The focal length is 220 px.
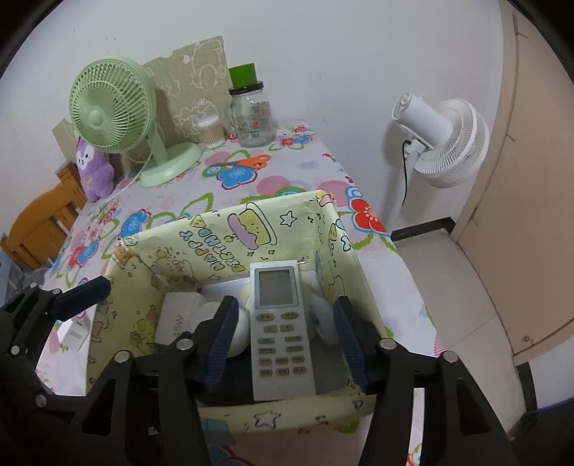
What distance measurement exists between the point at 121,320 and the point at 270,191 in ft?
0.874

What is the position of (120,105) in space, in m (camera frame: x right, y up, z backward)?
(-0.277, 0.235, -0.235)

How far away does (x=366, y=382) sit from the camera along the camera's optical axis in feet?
0.200

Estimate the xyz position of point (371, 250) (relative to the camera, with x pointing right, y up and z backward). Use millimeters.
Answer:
(98, -5, -240)

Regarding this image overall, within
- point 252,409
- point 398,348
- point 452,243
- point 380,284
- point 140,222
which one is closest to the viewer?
point 398,348

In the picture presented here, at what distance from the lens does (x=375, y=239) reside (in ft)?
0.817

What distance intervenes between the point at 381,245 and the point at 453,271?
1.062m

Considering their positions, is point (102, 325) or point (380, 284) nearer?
point (102, 325)

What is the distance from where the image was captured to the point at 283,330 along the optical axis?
0.157 m

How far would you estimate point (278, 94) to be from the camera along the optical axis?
0.479 m

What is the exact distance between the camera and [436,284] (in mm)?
913

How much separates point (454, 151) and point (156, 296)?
0.646m

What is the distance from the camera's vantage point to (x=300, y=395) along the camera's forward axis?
126mm

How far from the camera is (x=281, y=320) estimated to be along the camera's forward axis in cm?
16.4

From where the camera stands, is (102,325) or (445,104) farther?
(445,104)

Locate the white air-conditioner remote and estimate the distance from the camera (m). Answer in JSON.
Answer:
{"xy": [278, 323], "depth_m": 0.162}

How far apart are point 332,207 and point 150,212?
350 millimetres

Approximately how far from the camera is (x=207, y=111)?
0.474 meters
